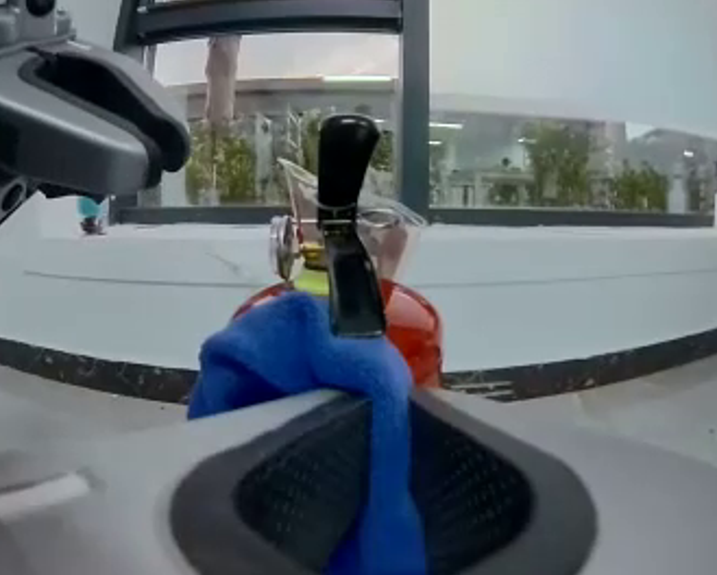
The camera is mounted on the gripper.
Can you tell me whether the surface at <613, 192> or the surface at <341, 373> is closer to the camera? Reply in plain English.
Going with the surface at <341, 373>.
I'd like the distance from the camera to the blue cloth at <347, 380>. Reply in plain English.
About 106 mm from the camera.
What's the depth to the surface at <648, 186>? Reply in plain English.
The depth is 930 mm.
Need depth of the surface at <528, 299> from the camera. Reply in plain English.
Roughly 663 mm from the viewpoint.
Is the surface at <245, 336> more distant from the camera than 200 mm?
No
